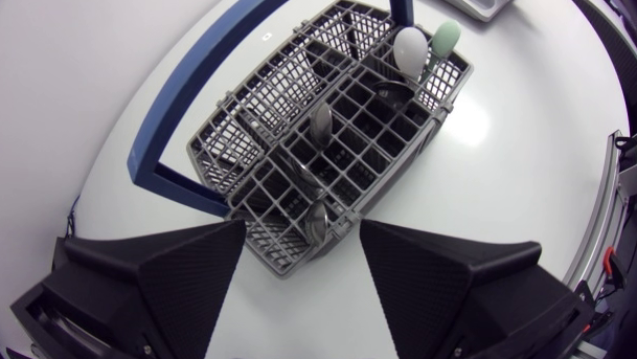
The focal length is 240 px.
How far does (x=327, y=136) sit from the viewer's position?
0.145 metres

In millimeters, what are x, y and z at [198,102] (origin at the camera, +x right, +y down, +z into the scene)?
(-213, -136, 366)

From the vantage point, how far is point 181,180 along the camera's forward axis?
0.118 metres

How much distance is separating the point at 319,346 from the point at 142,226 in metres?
0.362

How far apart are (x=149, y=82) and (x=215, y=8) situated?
0.250m

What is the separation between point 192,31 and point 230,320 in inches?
23.94

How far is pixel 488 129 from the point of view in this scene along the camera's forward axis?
9.41 inches

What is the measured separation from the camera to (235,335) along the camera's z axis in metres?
0.264

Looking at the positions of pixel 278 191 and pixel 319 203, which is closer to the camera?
pixel 319 203

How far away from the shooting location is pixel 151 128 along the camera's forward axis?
0.266 feet

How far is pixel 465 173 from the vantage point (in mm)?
239

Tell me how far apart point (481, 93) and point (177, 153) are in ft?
1.574

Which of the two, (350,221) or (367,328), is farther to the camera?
(367,328)

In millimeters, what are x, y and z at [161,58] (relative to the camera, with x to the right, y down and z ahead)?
(-402, -309, 453)

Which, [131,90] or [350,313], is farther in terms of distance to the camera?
[131,90]

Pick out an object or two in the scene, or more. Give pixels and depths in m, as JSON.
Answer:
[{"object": "green spoon", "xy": [446, 39], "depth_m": 0.136}, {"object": "white spoon", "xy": [409, 44], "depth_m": 0.129}]

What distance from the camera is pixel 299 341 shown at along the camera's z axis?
0.245 m

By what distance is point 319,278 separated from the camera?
0.258 meters
